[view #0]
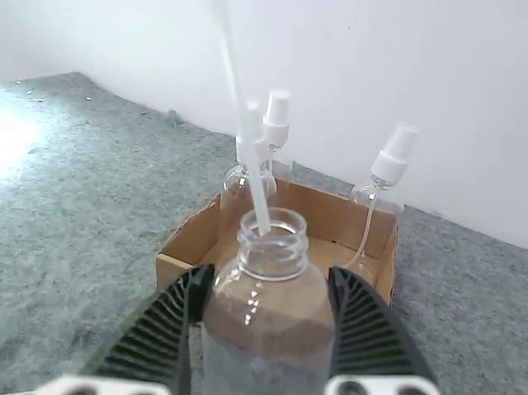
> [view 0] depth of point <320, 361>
Maybe 4.6 inches.
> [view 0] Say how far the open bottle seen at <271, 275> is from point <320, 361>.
~1.2 inches
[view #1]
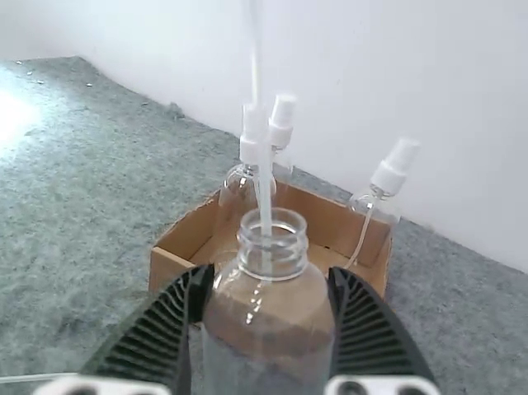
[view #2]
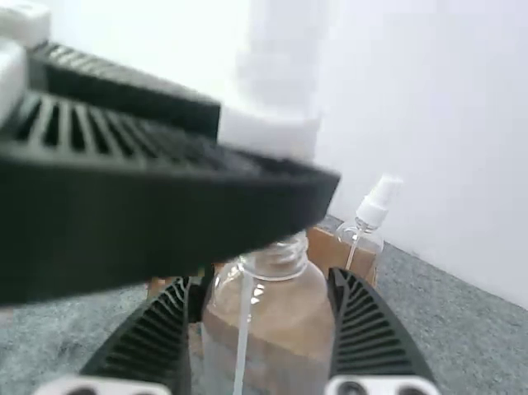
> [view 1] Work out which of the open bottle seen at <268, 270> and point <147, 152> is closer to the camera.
The open bottle seen at <268, 270> is closest.
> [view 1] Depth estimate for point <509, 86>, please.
Maybe 14.6 inches.
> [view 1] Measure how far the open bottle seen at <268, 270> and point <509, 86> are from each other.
14.6 inches
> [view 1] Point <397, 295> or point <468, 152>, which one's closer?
Point <397, 295>, it seems.
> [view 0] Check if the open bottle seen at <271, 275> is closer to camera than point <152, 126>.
Yep.
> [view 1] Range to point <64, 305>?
10.1 inches from the camera.
